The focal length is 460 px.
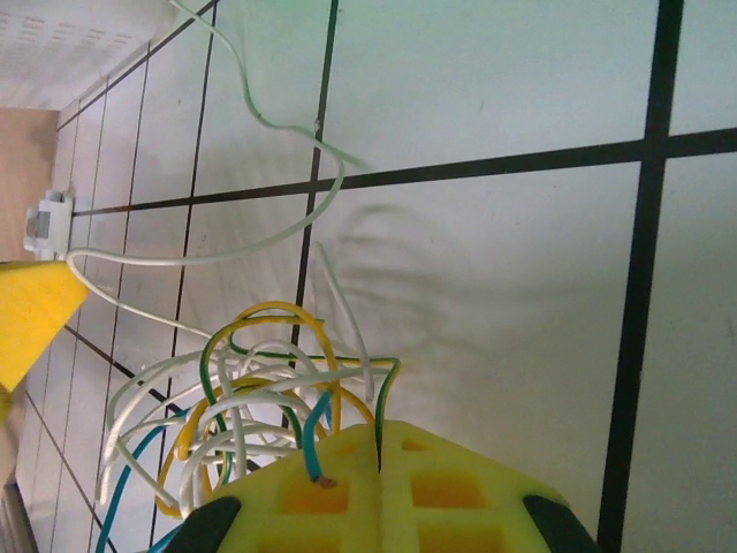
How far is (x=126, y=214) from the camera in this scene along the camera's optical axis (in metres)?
0.299

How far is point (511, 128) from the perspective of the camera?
0.327 ft

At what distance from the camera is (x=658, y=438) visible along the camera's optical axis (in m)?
0.075

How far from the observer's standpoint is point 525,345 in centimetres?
9.3

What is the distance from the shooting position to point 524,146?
97 millimetres

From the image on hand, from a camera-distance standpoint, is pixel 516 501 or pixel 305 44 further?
pixel 305 44

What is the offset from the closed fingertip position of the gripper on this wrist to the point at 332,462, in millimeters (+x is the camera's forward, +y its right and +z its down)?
(-18, -8, -5)

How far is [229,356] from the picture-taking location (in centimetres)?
13.3

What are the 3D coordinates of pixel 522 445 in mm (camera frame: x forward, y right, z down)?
(92, 31, 33)

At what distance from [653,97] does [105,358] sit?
0.332 meters

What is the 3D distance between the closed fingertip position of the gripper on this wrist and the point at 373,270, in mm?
51

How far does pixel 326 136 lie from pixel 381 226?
43 mm

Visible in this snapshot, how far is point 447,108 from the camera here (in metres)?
0.113

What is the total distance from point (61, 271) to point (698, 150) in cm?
20.7

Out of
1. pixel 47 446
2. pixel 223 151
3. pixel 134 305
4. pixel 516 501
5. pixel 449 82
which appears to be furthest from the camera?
pixel 47 446

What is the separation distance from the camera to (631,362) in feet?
0.259

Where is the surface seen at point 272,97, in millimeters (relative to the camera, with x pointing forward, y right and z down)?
(175, -37, -71)

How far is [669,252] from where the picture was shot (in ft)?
0.250

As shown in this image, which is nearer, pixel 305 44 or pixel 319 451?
pixel 319 451

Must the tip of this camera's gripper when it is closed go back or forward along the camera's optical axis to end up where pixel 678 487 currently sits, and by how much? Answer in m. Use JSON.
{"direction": "back", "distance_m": 0.021}

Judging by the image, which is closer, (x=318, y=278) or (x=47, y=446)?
(x=318, y=278)

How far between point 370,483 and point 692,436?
5.2cm

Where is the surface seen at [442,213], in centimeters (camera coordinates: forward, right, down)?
(11.1, 1.8, -1.7)

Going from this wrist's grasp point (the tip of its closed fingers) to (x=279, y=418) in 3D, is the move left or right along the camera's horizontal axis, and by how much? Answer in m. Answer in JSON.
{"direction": "left", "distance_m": 0.031}

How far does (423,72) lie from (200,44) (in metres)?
0.164

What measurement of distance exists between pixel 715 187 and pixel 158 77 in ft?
0.971

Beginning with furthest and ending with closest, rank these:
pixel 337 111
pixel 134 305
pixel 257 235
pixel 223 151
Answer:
pixel 134 305 > pixel 223 151 > pixel 257 235 > pixel 337 111
